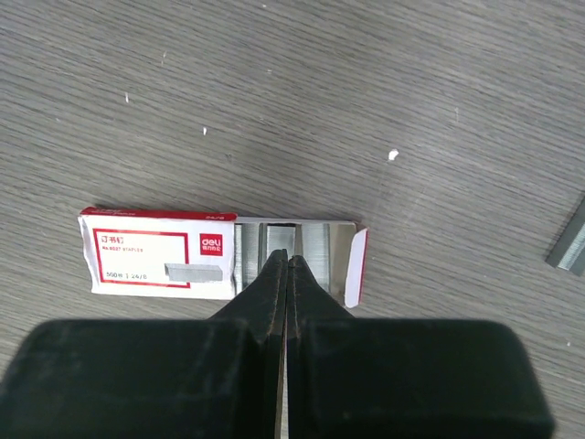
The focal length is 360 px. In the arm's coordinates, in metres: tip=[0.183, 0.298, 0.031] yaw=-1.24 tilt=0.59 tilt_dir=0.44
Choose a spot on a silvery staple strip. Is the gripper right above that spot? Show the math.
Silvery staple strip: at (197, 273)
Where the gripper would land: (289, 250)
Offset right in the picture ≈ -0.040 m
Offset up in the picture ≈ -0.009 m
Picture right, in the arm's axes = (cos(yaw), sin(yaw)) = (cos(-1.24), sin(-1.24)) = (0.325, -0.946)
Picture up, in the arm's axes = (-sin(yaw), cos(yaw)) = (0.946, 0.325)
Move = offset right × picture right + offset up × picture up = -0.040 × (0.325, -0.946) + (-0.009) × (0.946, 0.325) = (-0.022, 0.035) m
Goal = tip + move = (0.183, 0.298) + (-0.022, 0.035) = (0.161, 0.333) m
Length of the move = √((-0.022)² + 0.035²) = 0.041 m
Lined up (within 0.02 m)? 0.041 ≥ 0.02, so no
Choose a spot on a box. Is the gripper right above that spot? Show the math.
Box: at (155, 253)
Where the gripper would land: (289, 250)
Offset right in the picture ≈ -0.059 m
Offset up in the picture ≈ -0.001 m
Picture right, in the arm's axes = (cos(yaw), sin(yaw)) = (cos(-1.24), sin(-1.24)) = (0.325, -0.946)
Picture up, in the arm's axes = (-sin(yaw), cos(yaw)) = (0.946, 0.325)
Move = offset right × picture right + offset up × picture up = -0.059 × (0.325, -0.946) + (-0.001) × (0.946, 0.325) = (-0.020, 0.055) m
Goal = tip + move = (0.183, 0.298) + (-0.020, 0.055) = (0.163, 0.353) m
Length of the move = √((-0.020)² + 0.055²) = 0.059 m
Lined up (within 0.02 m)? 0.059 ≥ 0.02, so no
